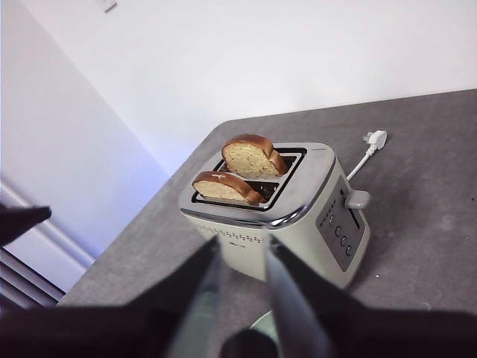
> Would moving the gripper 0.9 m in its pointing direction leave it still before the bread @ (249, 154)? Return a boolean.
false
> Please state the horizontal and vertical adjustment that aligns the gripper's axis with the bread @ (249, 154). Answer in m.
right 0.008 m / down 0.073 m
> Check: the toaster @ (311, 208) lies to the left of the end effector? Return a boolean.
false
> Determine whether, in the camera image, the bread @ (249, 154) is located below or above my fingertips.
above
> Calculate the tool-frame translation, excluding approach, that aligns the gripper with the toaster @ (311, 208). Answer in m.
right 0.080 m / down 0.104 m
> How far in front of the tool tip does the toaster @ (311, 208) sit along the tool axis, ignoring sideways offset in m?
0.240 m
